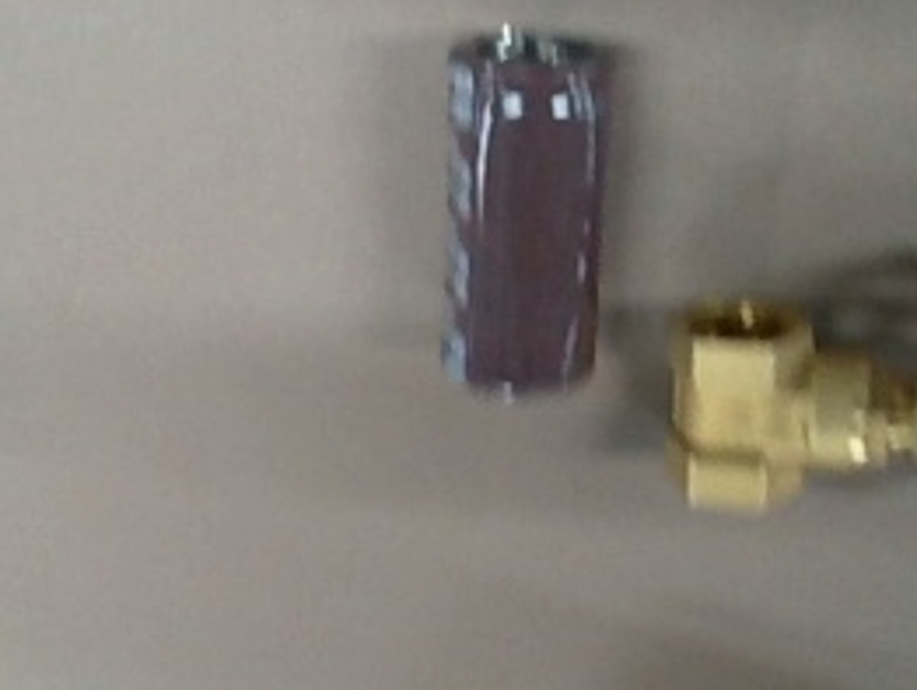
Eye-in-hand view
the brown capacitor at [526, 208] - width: 2.7 centimetres
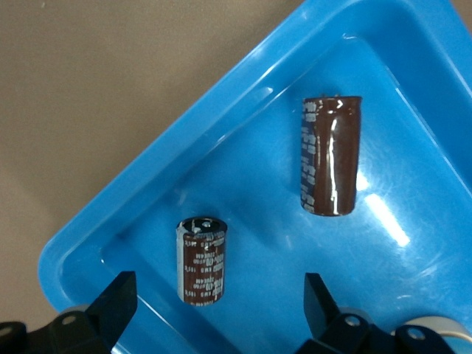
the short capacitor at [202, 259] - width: 2.7 centimetres
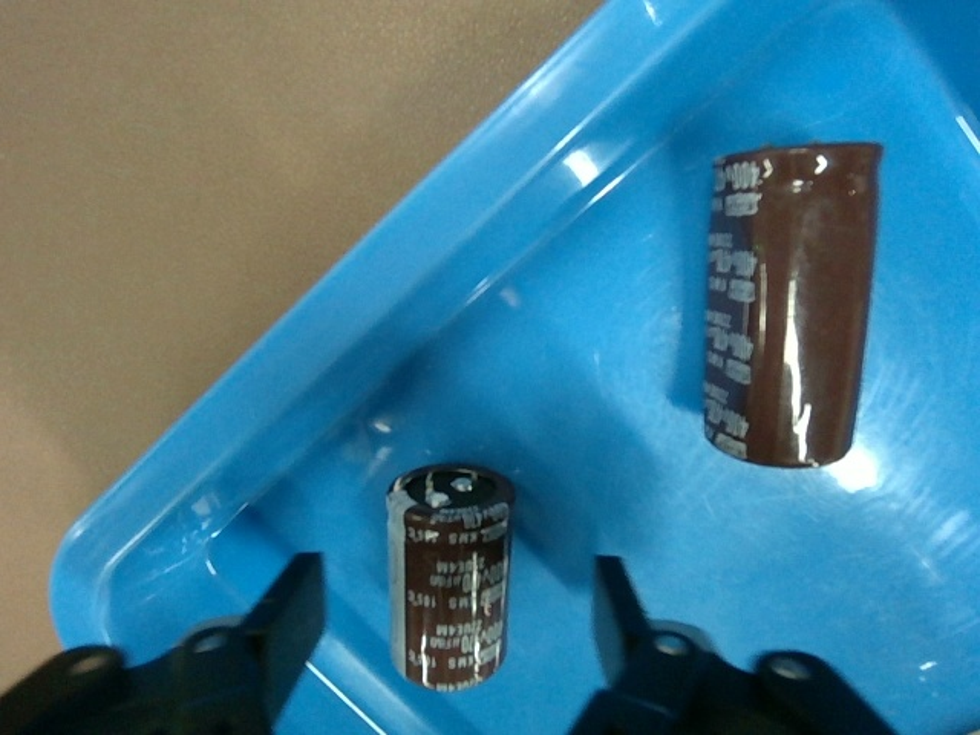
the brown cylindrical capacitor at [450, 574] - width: 2.7 centimetres
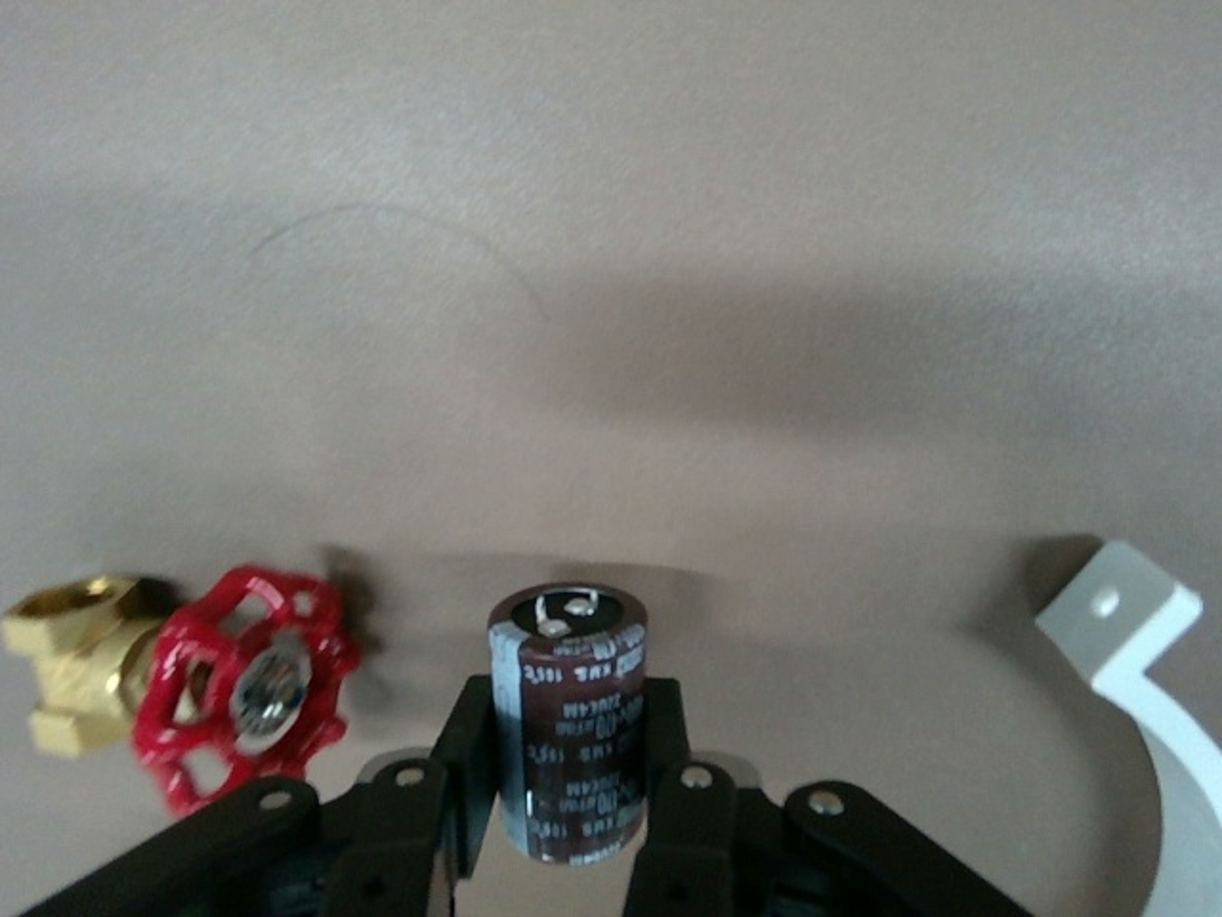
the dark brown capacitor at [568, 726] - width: 2.7 centimetres
